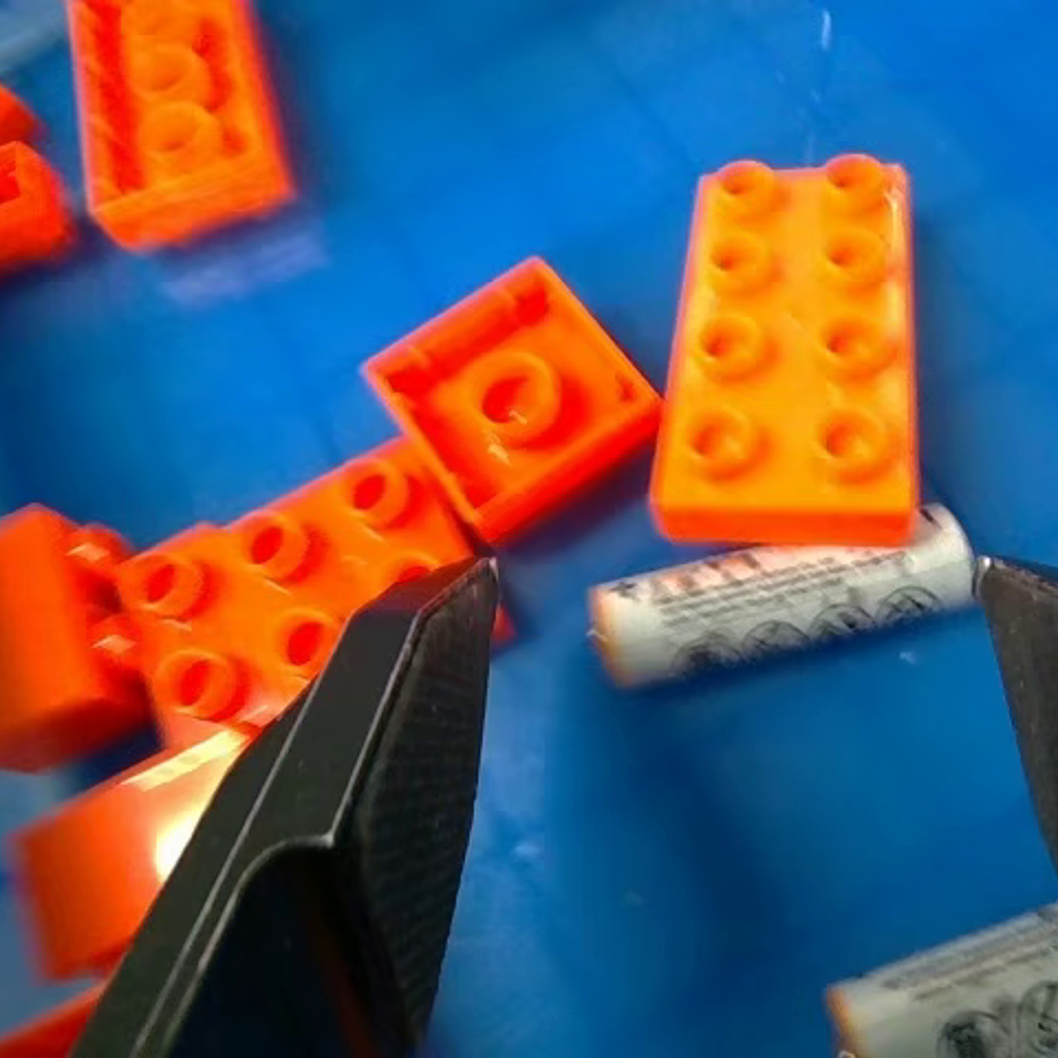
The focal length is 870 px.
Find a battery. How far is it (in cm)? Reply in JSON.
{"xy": [781, 596], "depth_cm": 10.9}
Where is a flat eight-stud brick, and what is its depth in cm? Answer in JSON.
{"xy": [790, 344], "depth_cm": 11.8}
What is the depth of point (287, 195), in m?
0.158
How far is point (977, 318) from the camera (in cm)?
13.2
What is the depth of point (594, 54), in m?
0.164
